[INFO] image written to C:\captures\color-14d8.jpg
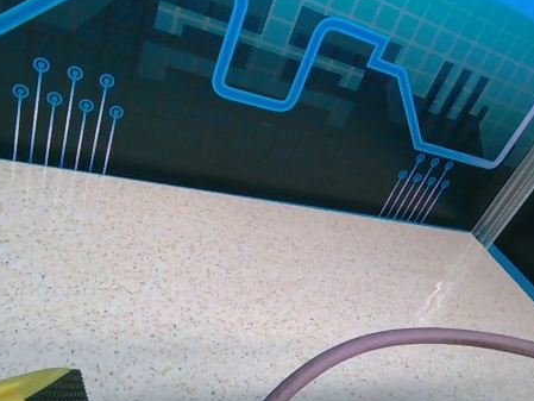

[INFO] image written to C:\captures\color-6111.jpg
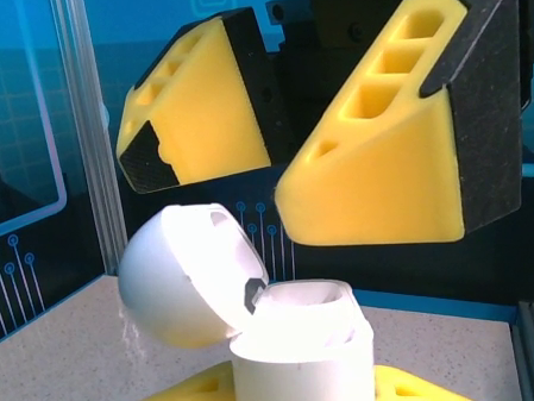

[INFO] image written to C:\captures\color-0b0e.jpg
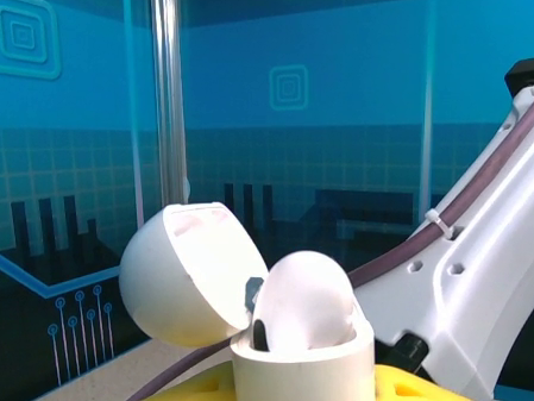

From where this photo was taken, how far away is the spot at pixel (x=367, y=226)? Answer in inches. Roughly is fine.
The camera is 31 inches from the spot at pixel (x=367, y=226).
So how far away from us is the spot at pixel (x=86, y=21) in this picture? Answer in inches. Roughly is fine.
The camera is 31 inches from the spot at pixel (x=86, y=21).
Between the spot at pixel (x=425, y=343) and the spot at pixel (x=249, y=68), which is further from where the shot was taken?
The spot at pixel (x=249, y=68).
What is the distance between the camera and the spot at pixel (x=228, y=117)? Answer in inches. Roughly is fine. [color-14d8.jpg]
Somewhere near 27 inches.
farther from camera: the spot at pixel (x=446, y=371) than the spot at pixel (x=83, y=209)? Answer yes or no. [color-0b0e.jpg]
no
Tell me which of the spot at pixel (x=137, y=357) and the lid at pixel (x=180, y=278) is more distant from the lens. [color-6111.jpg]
The spot at pixel (x=137, y=357) is more distant.
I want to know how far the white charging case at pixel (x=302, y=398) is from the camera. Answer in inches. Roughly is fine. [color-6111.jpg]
Roughly 2 inches.
